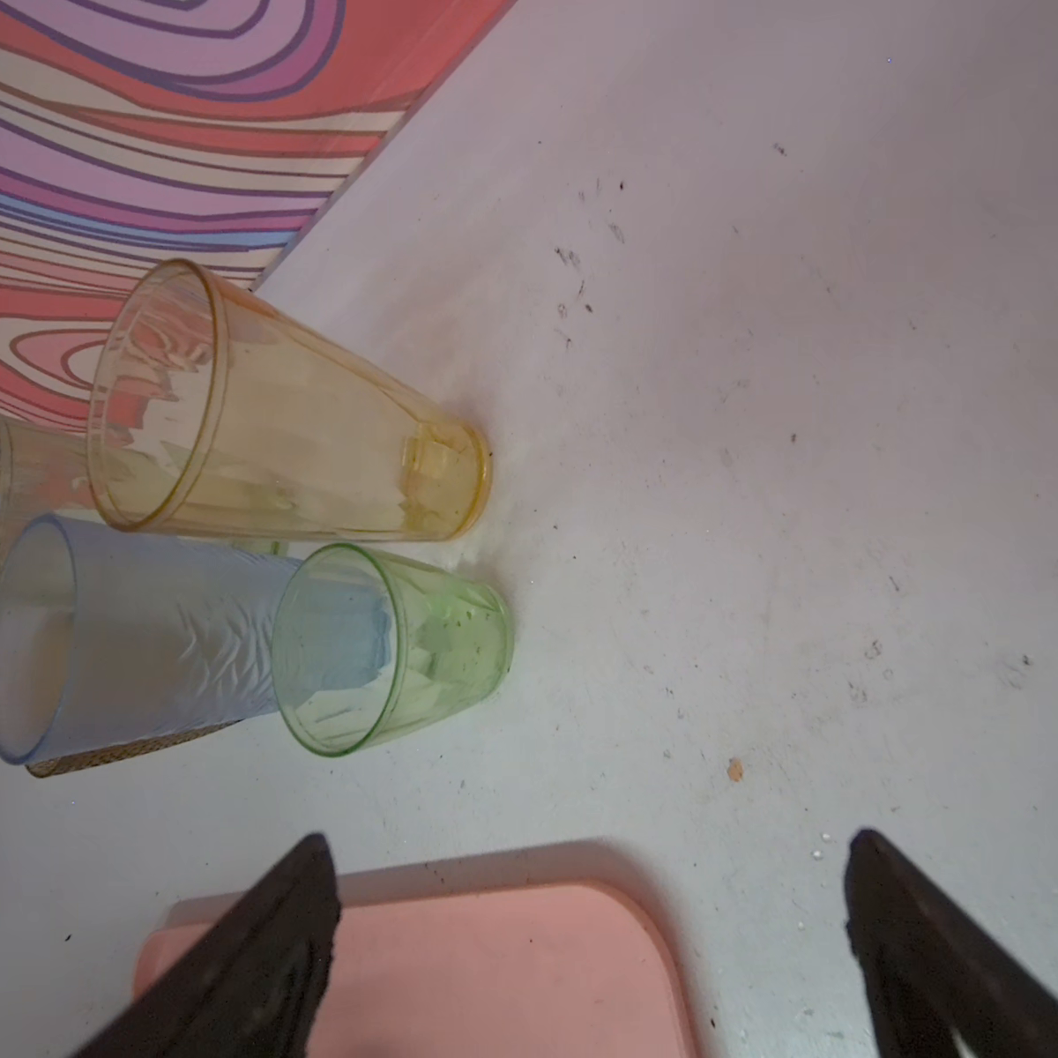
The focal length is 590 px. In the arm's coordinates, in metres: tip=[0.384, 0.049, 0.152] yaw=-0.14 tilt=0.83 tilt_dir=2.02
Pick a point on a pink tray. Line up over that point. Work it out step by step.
Pink tray: pixel (529, 972)
Spot straight below the gripper: (776, 743)
Offset right in the picture ≈ -0.106 m
Offset up in the picture ≈ -0.092 m
Picture right, in the arm's axes = (cos(yaw), sin(yaw)) = (cos(-0.14), sin(-0.14)) = (0.990, -0.140)
Picture up, in the arm's axes = (-sin(yaw), cos(yaw)) = (0.140, 0.990)
Move = offset right × picture right + offset up × picture up = -0.106 × (0.990, -0.140) + (-0.092) × (0.140, 0.990) = (-0.118, -0.076) m
Target = tip + move = (0.384, 0.049) + (-0.118, -0.076) = (0.266, -0.027) m
Distance to move = √((-0.118)² + (-0.076)²) = 0.140 m
Already lined up (within 0.02 m)? 0.140 ≥ 0.02, so no
